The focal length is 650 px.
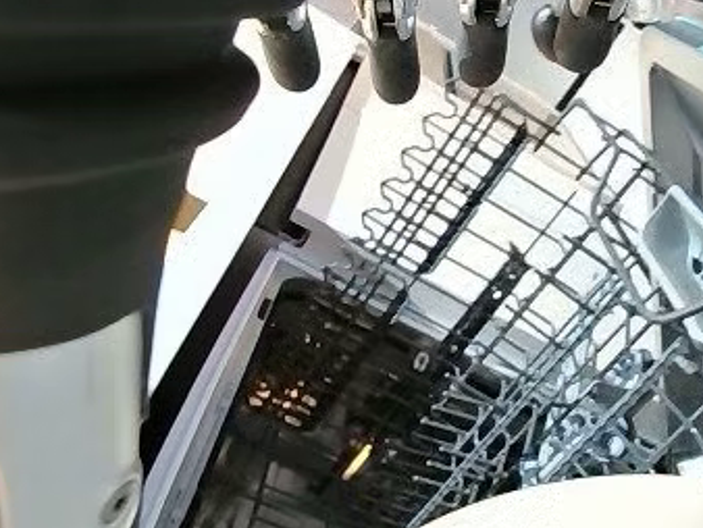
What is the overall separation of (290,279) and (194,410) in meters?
0.25

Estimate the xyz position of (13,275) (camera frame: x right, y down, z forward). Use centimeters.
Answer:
(-2.9, 0.1, 5.9)

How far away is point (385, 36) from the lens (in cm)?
18.5

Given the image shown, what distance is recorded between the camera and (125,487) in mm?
81

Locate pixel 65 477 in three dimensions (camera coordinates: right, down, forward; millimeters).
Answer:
(-31, 23, 73)

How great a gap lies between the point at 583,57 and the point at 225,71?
0.441 feet

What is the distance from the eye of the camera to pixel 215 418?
1.561ft

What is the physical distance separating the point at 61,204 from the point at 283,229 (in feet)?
2.17

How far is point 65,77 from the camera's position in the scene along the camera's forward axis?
0.179 ft

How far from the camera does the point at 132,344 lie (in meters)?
0.07

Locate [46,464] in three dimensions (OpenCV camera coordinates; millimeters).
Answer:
(-32, 21, 71)

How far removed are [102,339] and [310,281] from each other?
2.091ft

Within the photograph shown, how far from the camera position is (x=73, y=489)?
7.5cm

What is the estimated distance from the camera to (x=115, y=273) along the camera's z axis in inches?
2.55

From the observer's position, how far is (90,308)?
6.5 cm

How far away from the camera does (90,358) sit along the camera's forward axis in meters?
0.07
